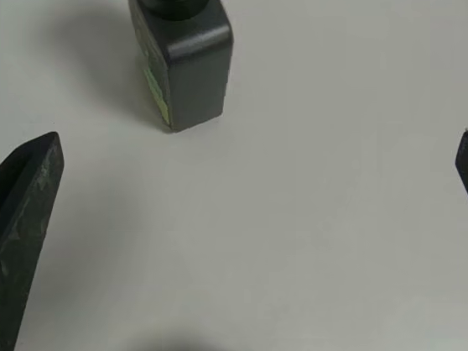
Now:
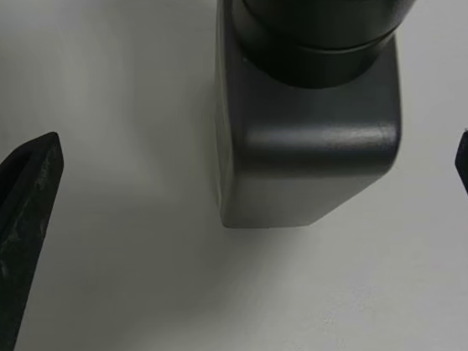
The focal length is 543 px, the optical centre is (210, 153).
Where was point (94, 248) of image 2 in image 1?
[104, 176]
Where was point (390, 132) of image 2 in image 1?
[227, 28]
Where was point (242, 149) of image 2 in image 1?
[168, 57]
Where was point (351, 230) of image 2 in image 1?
[249, 112]
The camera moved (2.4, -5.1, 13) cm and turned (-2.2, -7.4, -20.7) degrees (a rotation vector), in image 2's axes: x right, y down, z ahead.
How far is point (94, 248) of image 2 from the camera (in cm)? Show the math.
Match in image 1: (104, 176)
Lens distortion: small
Without the rotation = (104, 176) rotated by (2.2, 7.4, 20.7) degrees = (176, 129)
Parallax in y = 129 − 248 = -119 px
Pixels from centre = 129 − 153 = -24 px
Depth = (focal length × move down − pixels from centre × move ahead) ÷ parallax = (543 × (-5.1) − (-24) × 13) ÷ (-119) = (-2769.3 − (-312)) ÷ (-119) = -2457.3 ÷ (-119) = 20.6 cm
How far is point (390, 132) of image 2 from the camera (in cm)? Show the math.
Match in image 1: (227, 28)
Lens distortion: small
Without the rotation = (227, 28) rotated by (2.2, 7.4, 20.7) degrees = (345, 31)
Parallax in y = 31 − 132 = -101 px
Pixels from centre = 31 − 153 = -122 px
Depth = (focal length × move down − pixels from centre × move ahead) ÷ parallax = (543 × (-5.1) − (-122) × 13) ÷ (-101) = (-2769.3 − (-1586)) ÷ (-101) = -1183.3 ÷ (-101) = 11.7 cm
